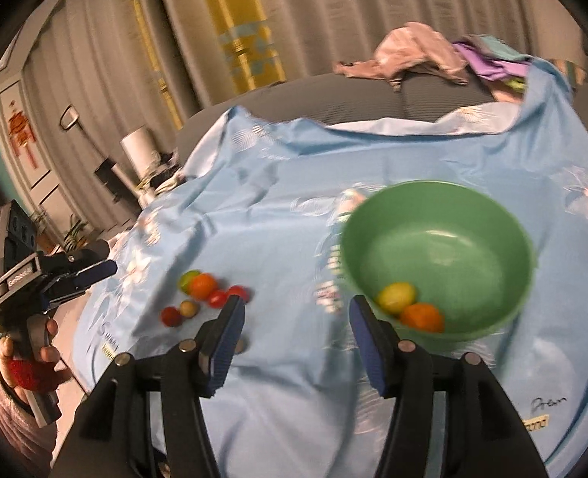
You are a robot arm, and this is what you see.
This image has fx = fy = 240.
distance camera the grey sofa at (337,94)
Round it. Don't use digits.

twenty-one inches

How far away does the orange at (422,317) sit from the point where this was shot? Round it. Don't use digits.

seven inches

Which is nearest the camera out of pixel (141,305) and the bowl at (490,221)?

the bowl at (490,221)

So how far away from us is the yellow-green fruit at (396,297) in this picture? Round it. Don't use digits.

eight inches

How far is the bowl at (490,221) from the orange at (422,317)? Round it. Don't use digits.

six inches

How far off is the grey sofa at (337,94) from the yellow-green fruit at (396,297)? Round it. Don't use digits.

twenty-two inches

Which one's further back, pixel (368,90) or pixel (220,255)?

pixel (368,90)

